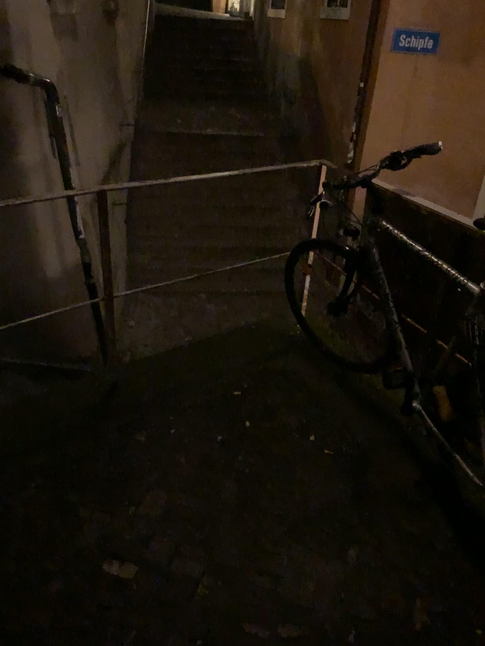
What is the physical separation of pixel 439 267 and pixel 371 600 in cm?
102

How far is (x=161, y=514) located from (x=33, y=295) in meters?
2.37

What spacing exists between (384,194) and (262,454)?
3.84ft

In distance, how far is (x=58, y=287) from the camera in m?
3.91

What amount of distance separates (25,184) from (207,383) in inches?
73.0

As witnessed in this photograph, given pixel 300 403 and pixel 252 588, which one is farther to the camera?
pixel 300 403

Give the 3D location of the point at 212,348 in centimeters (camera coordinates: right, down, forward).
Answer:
(-15, 17, 279)

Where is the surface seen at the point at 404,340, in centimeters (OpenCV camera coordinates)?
(61, 9, 202)

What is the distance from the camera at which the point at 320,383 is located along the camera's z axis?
8.41 ft

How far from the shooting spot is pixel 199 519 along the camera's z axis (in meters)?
1.79

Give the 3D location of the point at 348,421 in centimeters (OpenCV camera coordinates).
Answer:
(46, 45, 232)

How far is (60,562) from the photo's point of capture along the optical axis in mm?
1608

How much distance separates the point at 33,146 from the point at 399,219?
2.39 meters

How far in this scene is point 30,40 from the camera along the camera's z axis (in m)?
3.36

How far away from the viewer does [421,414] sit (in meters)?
1.85

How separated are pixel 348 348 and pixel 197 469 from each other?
103cm

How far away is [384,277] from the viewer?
7.49 ft

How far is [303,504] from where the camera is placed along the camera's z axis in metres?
1.88

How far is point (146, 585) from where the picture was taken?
5.13 feet
